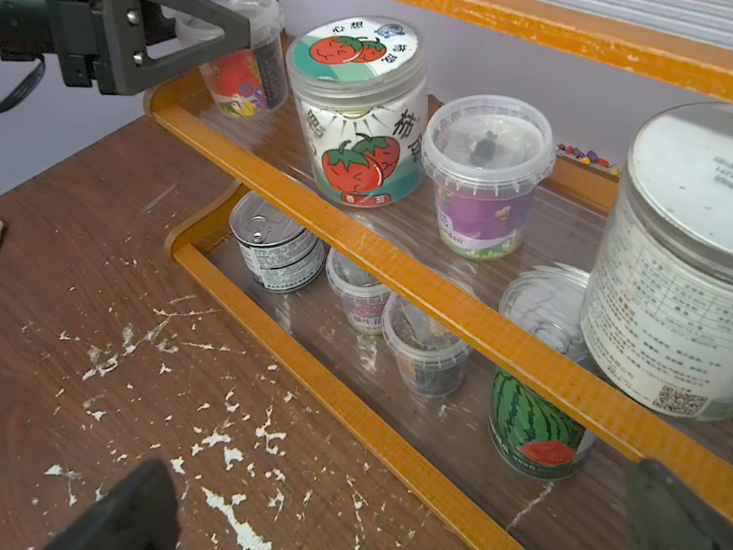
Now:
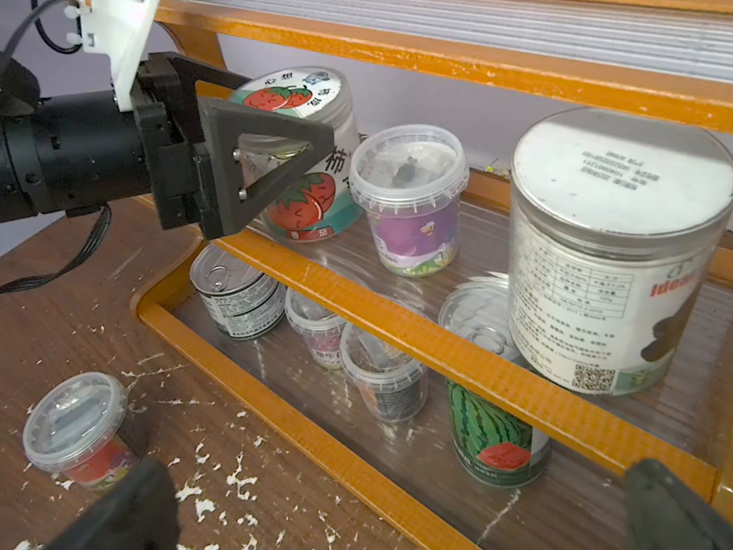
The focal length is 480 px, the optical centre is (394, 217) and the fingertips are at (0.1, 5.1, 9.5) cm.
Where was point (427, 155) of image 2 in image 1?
[507, 131]
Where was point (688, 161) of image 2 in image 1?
out of view
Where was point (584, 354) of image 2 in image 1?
[677, 377]
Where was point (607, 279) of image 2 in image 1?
out of view
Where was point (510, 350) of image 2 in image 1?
[577, 351]
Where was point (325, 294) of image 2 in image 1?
[376, 262]
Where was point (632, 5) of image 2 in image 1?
out of view
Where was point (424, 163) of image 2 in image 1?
[505, 141]
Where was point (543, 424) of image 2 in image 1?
[601, 430]
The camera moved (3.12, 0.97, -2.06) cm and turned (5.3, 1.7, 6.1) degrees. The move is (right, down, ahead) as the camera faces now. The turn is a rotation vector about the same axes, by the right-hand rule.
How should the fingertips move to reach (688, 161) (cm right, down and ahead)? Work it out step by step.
Same point in image 1: out of view, so can't triangulate
Depth ≈ 19.0 cm
Right of the camera = (x - centre x) * depth / focal length = (688 - 394) * 19.0 / 480 = 11.6 cm
Down from the camera = (y - centre y) * depth / focal length = (161 - 217) * 19.0 / 480 = -2.2 cm
From the fingertips = (right, down, depth) - fingertips = (11.6, -2.2, 19.0) - (0.1, 5.1, 9.5) = (11.5, -7.3, 9.5) cm
Is that point where the fingertips would close? no
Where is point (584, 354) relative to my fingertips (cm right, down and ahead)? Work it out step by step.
Same point in image 1: (677, 377)
Lens distortion: small
With the camera's turn undone = (677, 377) rotated by (-5.3, -1.7, -6.1) degrees = (685, 393)
Parallax in x = 685 - 584 = 101 px
Pixels from centre = 685 - 394 = 291 px
Depth = (focal length * move right - pixels from centre * move ahead) / parallax = (480 * 3.12 - 291 * (-2.06)) / 101 = (1497.6 - (-599.46)) / 101 = 2097.06 / 101 = 20.8 cm
Right of the camera ≈ 8.2 cm
Down from the camera ≈ 5.5 cm
From the fingertips = (right, down, depth) - fingertips = (8.2, 5.5, 20.8) - (0.1, 5.1, 9.5) = (8.1, 0.4, 11.3) cm
Is that point where the fingertips would close? no
